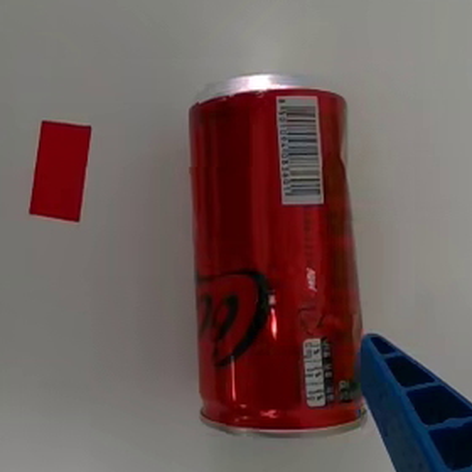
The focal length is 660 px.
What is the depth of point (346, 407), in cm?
18.8
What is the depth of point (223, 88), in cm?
20.4
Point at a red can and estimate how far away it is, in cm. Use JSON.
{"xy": [273, 246], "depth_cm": 19.0}
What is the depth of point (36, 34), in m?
0.253
